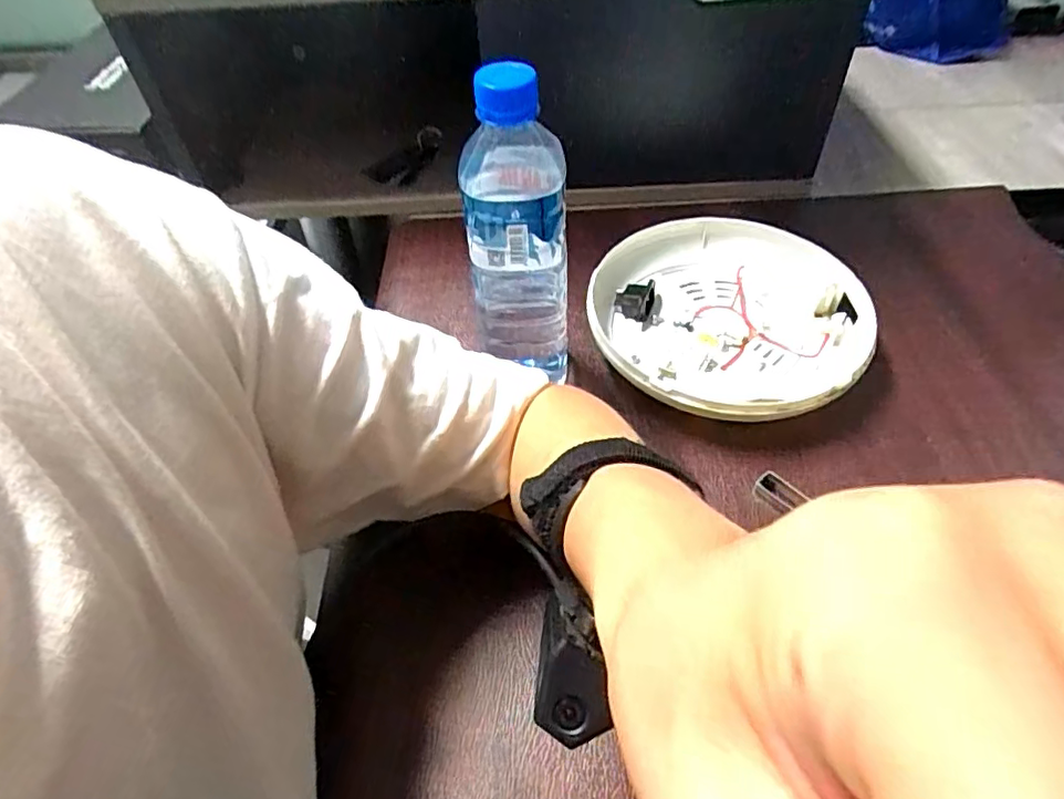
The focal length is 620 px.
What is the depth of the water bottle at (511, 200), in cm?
38.2
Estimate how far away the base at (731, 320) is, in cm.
47.4
